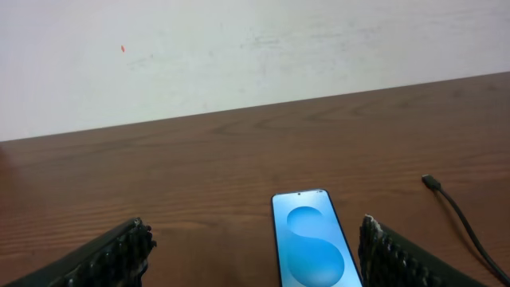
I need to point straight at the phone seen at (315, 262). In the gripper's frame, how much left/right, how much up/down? 5.8cm right; 14.3cm down
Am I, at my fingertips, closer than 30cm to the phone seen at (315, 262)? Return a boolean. True
